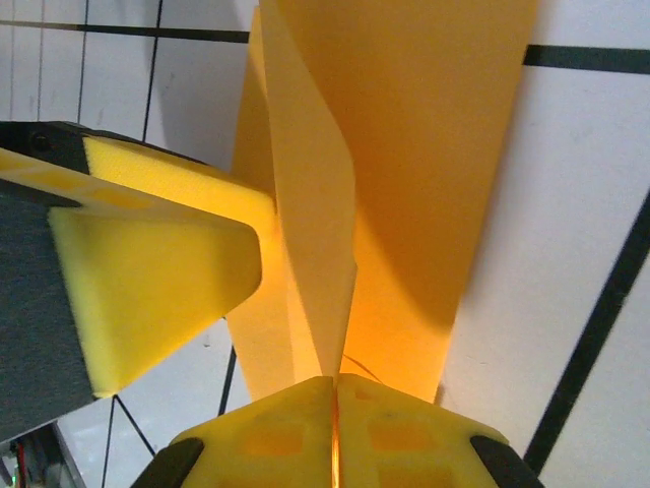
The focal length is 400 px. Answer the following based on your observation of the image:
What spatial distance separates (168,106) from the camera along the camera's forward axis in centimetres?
18.0

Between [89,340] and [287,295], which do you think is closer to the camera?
[89,340]

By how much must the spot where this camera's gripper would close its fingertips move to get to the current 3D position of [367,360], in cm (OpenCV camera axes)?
(1.0, -0.4, 1.8)

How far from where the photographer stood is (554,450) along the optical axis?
8.0 centimetres

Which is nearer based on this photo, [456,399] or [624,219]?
[624,219]

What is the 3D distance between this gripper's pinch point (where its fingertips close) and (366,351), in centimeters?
2.1

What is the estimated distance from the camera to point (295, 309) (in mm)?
128

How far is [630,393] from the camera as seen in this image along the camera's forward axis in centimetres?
7.1

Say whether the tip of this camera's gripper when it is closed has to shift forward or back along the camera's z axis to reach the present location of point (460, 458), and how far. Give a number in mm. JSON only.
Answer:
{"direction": "back", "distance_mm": 35}

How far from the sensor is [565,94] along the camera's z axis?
3.00 inches

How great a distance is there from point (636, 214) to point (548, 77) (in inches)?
1.20

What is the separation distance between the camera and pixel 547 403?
0.080m

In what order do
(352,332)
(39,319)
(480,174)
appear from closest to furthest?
1. (39,319)
2. (480,174)
3. (352,332)

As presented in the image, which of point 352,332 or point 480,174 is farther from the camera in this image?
point 352,332

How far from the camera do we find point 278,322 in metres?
0.133

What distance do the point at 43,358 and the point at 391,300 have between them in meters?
0.075

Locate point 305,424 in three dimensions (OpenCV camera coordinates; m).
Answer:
(-0.003, 0.030, 0.069)

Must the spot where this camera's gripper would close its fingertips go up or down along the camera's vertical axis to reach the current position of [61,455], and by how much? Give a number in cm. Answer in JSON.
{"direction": "down", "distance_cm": 13.2}

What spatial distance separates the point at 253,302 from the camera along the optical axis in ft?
0.467

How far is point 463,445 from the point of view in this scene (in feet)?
0.199

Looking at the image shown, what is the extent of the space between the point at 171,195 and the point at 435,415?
0.098 metres

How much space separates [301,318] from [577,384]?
0.075 metres

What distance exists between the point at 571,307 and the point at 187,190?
0.106 meters

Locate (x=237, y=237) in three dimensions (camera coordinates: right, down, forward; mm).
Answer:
(-18, -2, 85)

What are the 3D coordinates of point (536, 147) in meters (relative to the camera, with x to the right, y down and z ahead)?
(0.043, -0.020, 0.080)

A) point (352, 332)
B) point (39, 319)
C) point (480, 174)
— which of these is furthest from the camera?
point (352, 332)

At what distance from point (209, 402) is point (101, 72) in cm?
19.7
